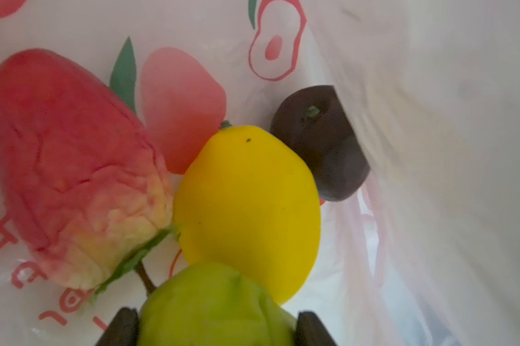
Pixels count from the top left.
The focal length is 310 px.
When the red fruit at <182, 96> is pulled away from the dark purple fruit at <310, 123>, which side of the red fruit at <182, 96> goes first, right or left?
left
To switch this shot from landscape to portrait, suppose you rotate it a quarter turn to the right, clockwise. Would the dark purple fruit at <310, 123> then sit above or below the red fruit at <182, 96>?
below
